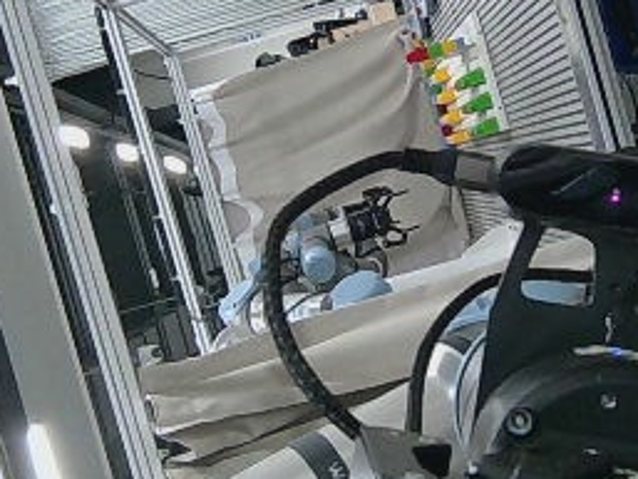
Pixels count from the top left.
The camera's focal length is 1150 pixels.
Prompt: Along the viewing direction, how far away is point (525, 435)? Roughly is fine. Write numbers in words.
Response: Thirty-one centimetres.

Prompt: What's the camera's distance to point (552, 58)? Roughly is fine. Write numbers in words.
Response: Two hundred twenty-four centimetres.

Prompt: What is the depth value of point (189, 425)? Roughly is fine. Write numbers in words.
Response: One hundred eighty-nine centimetres.

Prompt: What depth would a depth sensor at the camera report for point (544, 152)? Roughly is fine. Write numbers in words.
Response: Thirty-three centimetres.

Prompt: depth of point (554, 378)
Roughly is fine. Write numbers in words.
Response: Thirty-one centimetres.

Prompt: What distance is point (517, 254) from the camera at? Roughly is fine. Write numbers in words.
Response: Thirty-three centimetres.

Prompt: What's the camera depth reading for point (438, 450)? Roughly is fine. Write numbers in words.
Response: Thirty-four centimetres.

